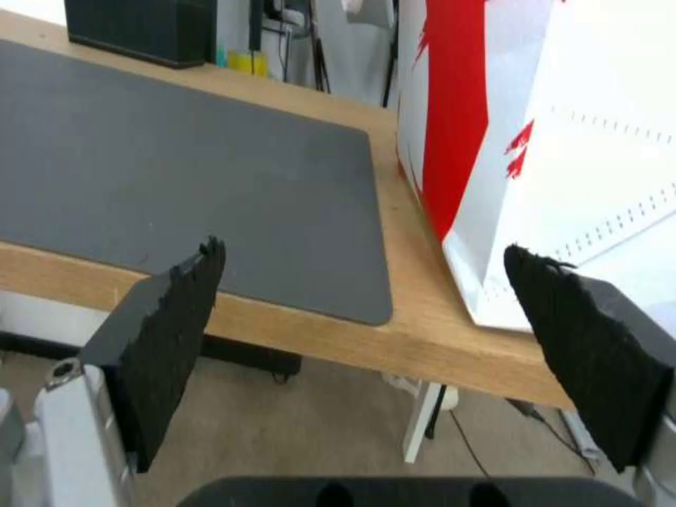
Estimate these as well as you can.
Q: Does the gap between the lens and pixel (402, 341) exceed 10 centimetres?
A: Yes
